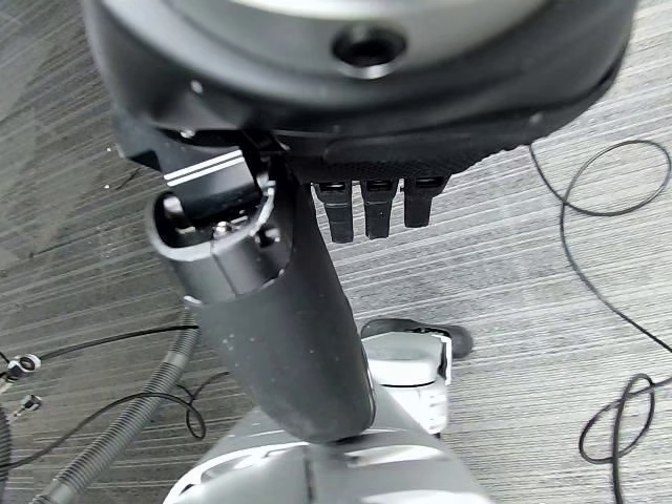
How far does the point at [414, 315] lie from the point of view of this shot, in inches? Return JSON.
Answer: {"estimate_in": 22.9}
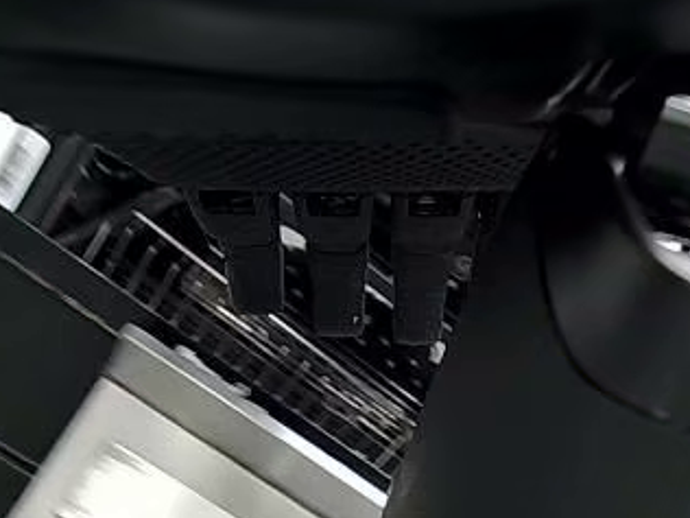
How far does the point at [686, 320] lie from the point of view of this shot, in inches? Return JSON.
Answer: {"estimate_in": 2.4}
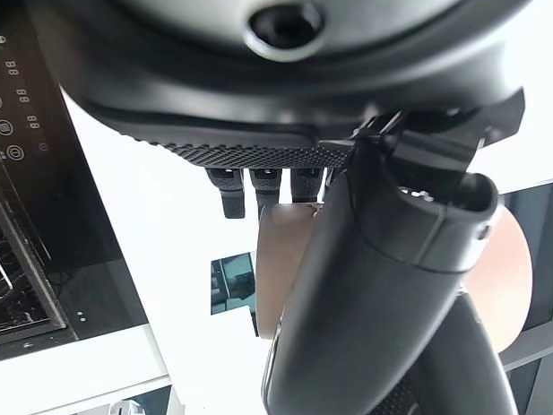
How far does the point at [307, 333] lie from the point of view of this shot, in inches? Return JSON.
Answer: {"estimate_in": 3.3}
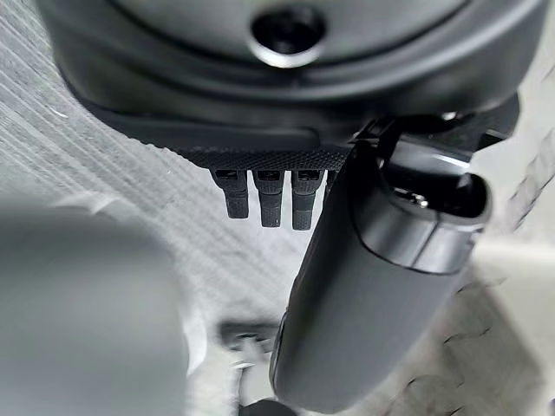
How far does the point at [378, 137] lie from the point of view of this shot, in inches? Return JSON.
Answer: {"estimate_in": 2.5}
